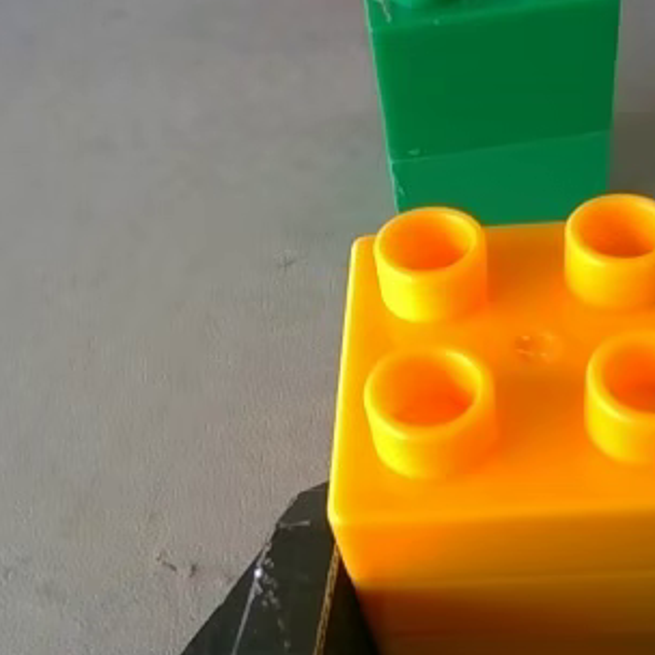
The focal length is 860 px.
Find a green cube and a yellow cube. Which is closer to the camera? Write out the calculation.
Green cube: at (490, 65), depth ≈ 11.4 cm
Yellow cube: at (541, 464), depth ≈ 6.9 cm
Depths: 6.9 < 11.4
Closer: yellow cube
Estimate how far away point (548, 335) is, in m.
0.077
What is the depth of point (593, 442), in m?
0.069
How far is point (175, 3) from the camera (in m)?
0.185
